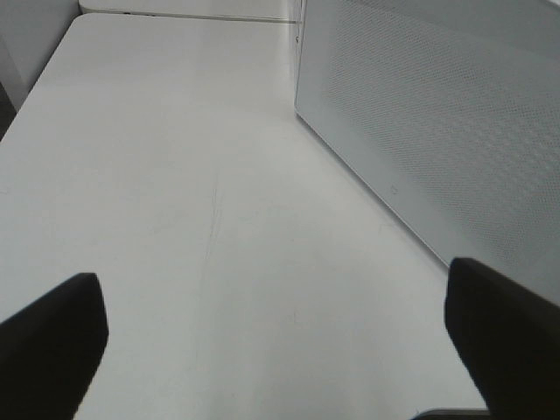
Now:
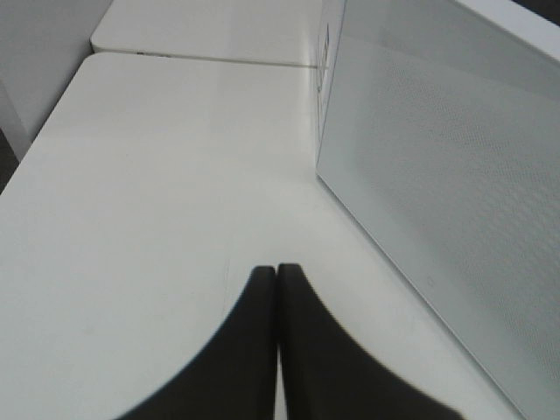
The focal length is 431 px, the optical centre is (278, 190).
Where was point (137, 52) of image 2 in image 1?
[124, 12]
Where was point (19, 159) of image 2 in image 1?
[16, 110]
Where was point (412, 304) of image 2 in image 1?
[380, 215]
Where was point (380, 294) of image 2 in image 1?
[351, 208]
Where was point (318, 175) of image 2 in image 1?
[296, 113]
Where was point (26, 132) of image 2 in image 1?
[24, 83]
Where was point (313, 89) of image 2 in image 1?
[292, 42]
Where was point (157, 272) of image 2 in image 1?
[152, 196]
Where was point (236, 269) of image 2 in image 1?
[223, 192]
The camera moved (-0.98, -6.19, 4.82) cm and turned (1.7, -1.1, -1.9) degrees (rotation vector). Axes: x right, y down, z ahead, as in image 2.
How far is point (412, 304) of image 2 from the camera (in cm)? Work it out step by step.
Match in image 1: (380, 215)
Lens distortion: small
Corrected for the turn = (380, 215) rotated by (-1.7, 1.1, 1.9) degrees = (388, 232)
Parallax in y = 232 − 304 = -72 px
Pixels from centre = 232 − 190 = 42 px
Depth = (focal length × move down − pixels from centre × move ahead) ÷ parallax = (431 × (-6.19) − 42 × 4.82) ÷ (-72) = (-2667.89 − 202.44) ÷ (-72) = -2870.33 ÷ (-72) = 39.9 cm
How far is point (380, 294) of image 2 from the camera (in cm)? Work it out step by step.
Match in image 1: (351, 208)
Lens distortion: small
Corrected for the turn = (351, 208) rotated by (-1.7, 1.1, 1.9) degrees = (359, 223)
Parallax in y = 223 − 294 = -71 px
Pixels from centre = 223 − 190 = 33 px
Depth = (focal length × move down − pixels from centre × move ahead) ÷ parallax = (431 × (-6.19) − 33 × 4.82) ÷ (-71) = (-2667.89 − 159.06) ÷ (-71) = -2826.95 ÷ (-71) = 39.8 cm
